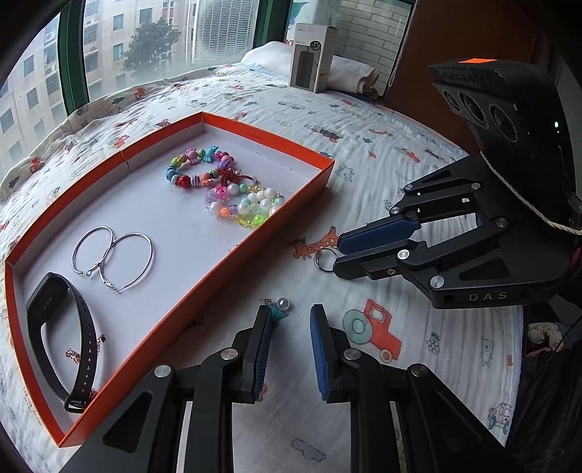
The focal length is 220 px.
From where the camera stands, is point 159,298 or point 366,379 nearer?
point 366,379

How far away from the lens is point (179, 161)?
0.192 metres

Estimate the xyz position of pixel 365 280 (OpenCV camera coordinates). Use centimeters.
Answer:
(5.4, 2.0, 15.6)

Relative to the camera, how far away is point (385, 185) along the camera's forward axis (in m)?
0.232

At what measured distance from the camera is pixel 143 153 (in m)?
0.194

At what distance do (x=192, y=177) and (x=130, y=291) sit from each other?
0.112 metres

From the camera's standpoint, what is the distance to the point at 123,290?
4.83 inches

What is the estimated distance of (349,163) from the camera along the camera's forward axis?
24.6 centimetres

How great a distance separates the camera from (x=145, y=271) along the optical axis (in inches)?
5.23

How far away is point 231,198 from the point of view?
17.9cm

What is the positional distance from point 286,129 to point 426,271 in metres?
0.269

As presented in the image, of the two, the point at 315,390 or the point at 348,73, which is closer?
the point at 315,390

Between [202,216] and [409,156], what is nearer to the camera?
[202,216]

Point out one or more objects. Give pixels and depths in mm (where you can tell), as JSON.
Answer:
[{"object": "grey product box", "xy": [313, 58]}, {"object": "dark wooden wall", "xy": [473, 36]}, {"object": "silver ring", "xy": [325, 260]}, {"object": "orange tray", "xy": [233, 251], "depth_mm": 119}, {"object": "pearl earring", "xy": [283, 303], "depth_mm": 136}, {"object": "folded white towel", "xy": [349, 73], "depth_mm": 421}]

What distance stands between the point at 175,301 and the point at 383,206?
0.661 ft

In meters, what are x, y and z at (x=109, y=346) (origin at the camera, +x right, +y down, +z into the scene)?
(-0.118, 0.060, 0.099)

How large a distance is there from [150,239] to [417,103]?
0.620 m

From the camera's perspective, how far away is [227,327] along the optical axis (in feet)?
0.407
